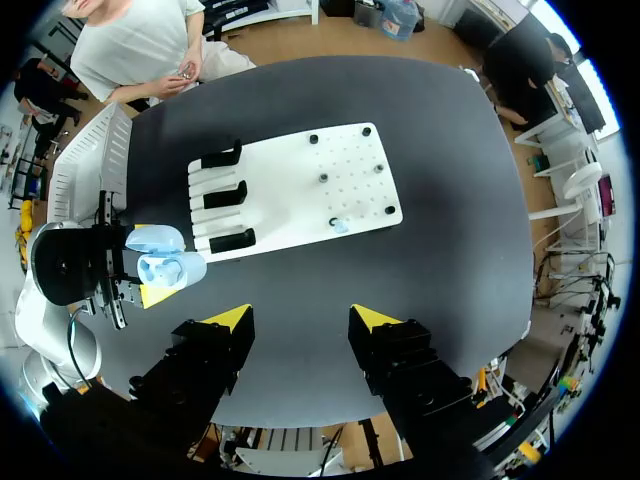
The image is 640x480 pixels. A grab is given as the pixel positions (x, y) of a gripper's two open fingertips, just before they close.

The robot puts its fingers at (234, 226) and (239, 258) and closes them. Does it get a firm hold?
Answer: Yes

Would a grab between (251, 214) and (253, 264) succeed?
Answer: Yes

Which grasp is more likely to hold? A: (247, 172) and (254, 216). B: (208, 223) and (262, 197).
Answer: A

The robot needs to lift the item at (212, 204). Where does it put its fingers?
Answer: [[228, 185], [231, 215]]

